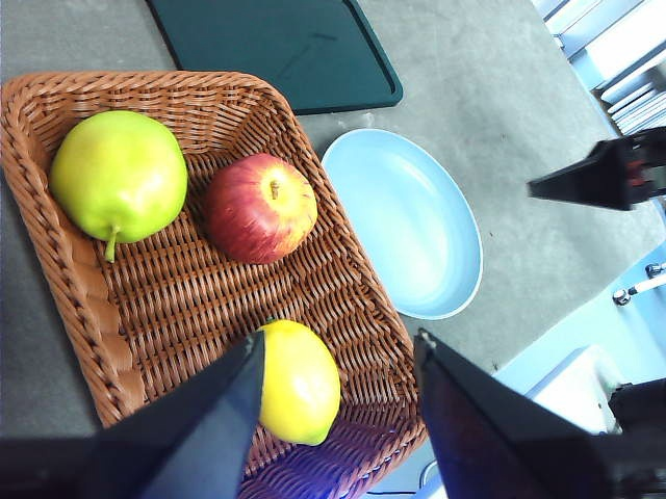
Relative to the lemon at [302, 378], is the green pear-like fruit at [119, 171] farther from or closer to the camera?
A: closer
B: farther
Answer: B
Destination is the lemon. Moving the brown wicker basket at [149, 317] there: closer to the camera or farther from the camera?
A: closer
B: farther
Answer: A
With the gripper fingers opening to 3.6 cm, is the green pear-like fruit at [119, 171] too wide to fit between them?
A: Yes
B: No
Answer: A
